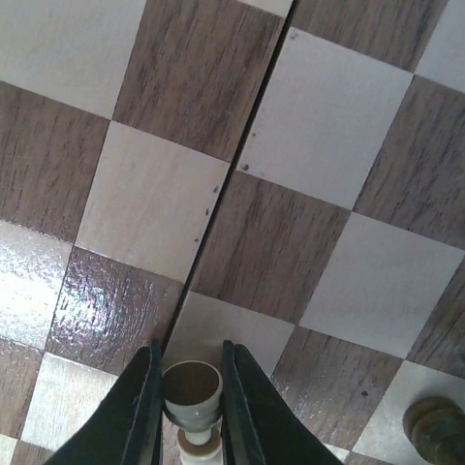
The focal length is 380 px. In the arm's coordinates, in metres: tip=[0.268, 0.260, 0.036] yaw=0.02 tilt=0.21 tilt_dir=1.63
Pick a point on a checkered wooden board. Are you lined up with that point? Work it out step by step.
Checkered wooden board: at (120, 144)
Spot straight below the gripper: (191, 365)
Error right in the picture ≈ -0.015 m
Error up in the picture ≈ 0.054 m
Picture right, in the arm's axes = (cos(yaw), sin(yaw)) = (cos(0.02), sin(0.02)) = (1.000, 0.020)
Picture up, in the arm's axes = (-sin(yaw), cos(yaw)) = (-0.020, 1.000)
Move = error right × picture right + error up × picture up = -0.015 × (1.000, 0.020) + 0.054 × (-0.020, 1.000) = (-0.016, 0.054) m
Goal = tip + move = (0.268, 0.260) + (-0.016, 0.054) = (0.252, 0.314) m
Distance to move = √((-0.016)² + 0.054²) = 0.056 m
Lined up (within 0.02 m)? 0.056 ≥ 0.02, so no
